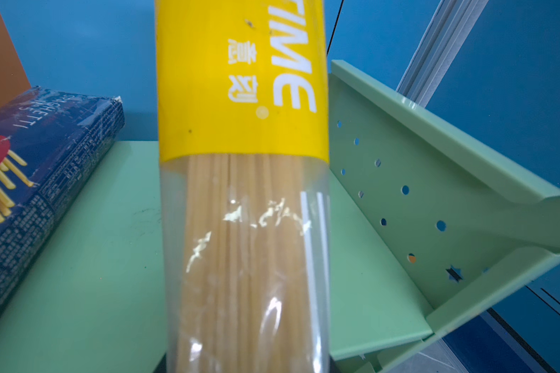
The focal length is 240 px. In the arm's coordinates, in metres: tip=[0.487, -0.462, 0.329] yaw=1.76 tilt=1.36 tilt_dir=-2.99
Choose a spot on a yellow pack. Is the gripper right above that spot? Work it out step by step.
Yellow pack: pixel (241, 79)
Where the gripper would land: (234, 361)
Offset right in the picture ~ -0.014 m, ignoring height (the point only appears right of the landing spot because of the viewpoint)
Offset up in the picture ~ 0.032 m
Picture right, in the arm's axes = (cos(yaw), sin(yaw)) = (cos(1.76), sin(1.76)) = (-0.188, 0.982)
Picture up, in the arm's axes = (-sin(yaw), cos(yaw)) = (-0.982, -0.188)
Move = offset right * picture right + offset up * picture up = -0.014 * (-0.188, 0.982) + 0.032 * (-0.982, -0.188) = (-0.029, -0.020) m
Goal = tip + move = (0.487, -0.462) + (-0.029, -0.020) = (0.458, -0.482) m
Distance to move = sqrt((-0.029)**2 + (-0.020)**2) = 0.035 m
Lined up (within 0.02 m)? 0.035 >= 0.02, so no
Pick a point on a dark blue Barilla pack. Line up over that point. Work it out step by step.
Dark blue Barilla pack: pixel (7, 207)
Where the gripper would land: (234, 361)
Offset right in the picture ~ -0.118 m
Offset up in the picture ~ 0.048 m
Picture right, in the arm's axes = (cos(yaw), sin(yaw)) = (cos(1.76), sin(1.76)) = (-0.188, 0.982)
Picture up, in the arm's axes = (-sin(yaw), cos(yaw)) = (-0.982, -0.188)
Move = offset right * picture right + offset up * picture up = -0.118 * (-0.188, 0.982) + 0.048 * (-0.982, -0.188) = (-0.025, -0.125) m
Goal = tip + move = (0.487, -0.462) + (-0.025, -0.125) = (0.462, -0.587) m
Distance to move = sqrt((-0.025)**2 + (-0.125)**2) = 0.127 m
Lined up already (within 0.02 m)? 0.127 >= 0.02, so no
